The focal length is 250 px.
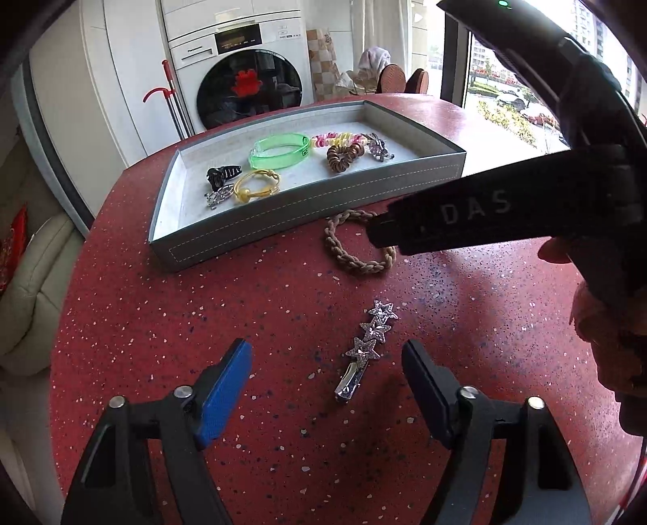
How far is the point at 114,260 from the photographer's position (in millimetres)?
199

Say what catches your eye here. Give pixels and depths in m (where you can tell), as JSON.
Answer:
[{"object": "big window", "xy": [509, 93]}, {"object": "white washing machine", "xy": [242, 72], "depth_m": 0.767}, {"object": "red hooked handle", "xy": [166, 93], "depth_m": 0.571}]

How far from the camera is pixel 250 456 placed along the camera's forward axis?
0.098 m

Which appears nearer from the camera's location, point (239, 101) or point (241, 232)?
point (241, 232)

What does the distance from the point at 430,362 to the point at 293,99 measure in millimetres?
1257

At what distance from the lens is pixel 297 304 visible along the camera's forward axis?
0.150 meters

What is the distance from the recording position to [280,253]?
0.579ft

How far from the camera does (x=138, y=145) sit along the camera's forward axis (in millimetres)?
764

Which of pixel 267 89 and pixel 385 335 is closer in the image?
pixel 385 335

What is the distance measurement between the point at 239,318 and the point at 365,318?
0.077 metres

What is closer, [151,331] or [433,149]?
[151,331]

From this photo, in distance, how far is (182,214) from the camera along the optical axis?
219 mm

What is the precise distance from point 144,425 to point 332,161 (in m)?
0.245

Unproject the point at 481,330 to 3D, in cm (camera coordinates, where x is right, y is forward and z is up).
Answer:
(9.4, 12.8, -3.3)

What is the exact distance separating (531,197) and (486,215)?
1.4cm

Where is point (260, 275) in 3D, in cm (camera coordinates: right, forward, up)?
(-4.5, 16.6, 0.1)

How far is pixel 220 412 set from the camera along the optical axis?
7.2cm

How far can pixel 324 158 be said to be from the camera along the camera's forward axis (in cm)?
25.0
